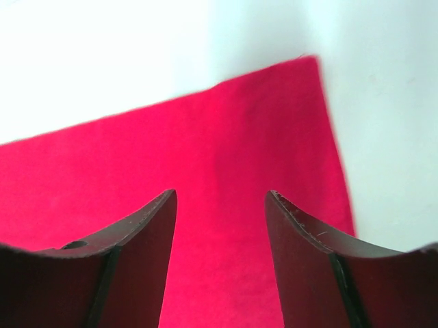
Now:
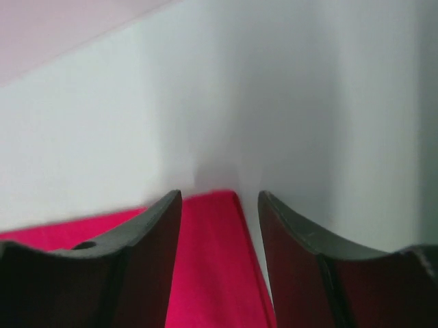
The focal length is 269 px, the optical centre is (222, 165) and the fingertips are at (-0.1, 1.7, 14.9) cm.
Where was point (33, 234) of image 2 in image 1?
[85, 128]
